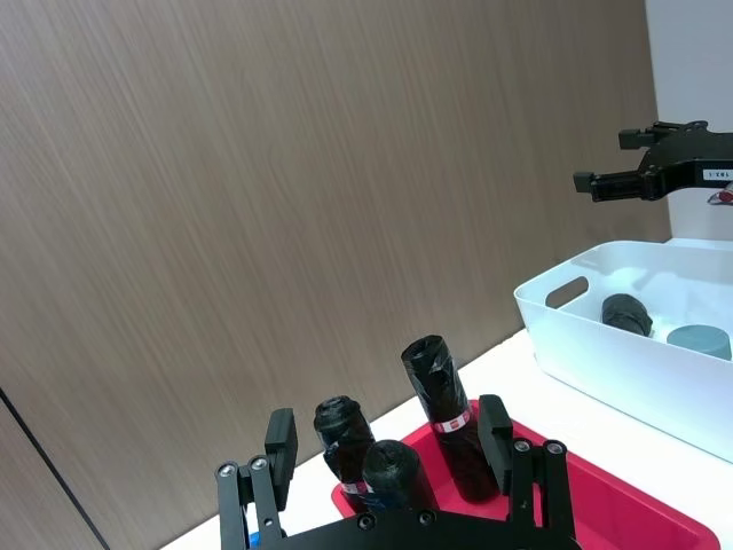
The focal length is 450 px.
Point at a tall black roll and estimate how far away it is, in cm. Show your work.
Position in the image: (426, 358)
Opposite edges: (418, 339), (485, 498)
Size in pixels = sqrt((485 - 418)**2 + (498 - 339)**2) = 173 px
Real size ~ 16.2 cm
Distance = focal length * real size / size in pixels = 450 * 16.2 / 173 = 42.1 cm
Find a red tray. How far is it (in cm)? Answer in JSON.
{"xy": [616, 518], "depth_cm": 33.4}
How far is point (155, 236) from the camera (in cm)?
46.7
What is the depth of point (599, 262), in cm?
61.8
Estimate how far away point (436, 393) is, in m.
0.396
